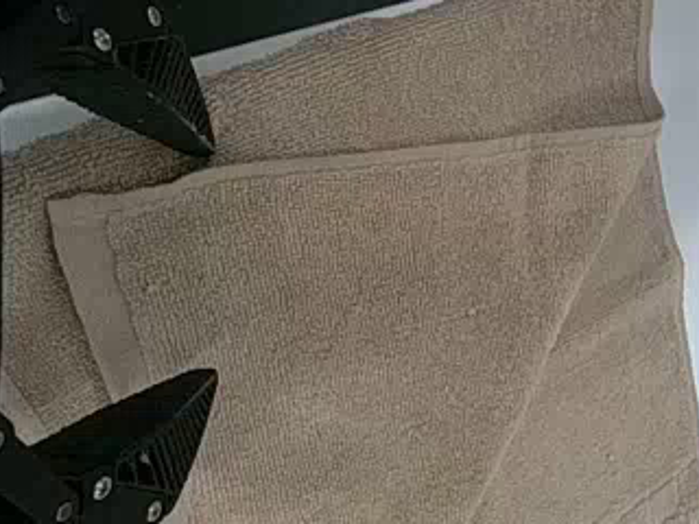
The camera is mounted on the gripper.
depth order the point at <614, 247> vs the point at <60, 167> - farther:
The point at <614, 247>.
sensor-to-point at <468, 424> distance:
25cm.
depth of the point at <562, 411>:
28cm.
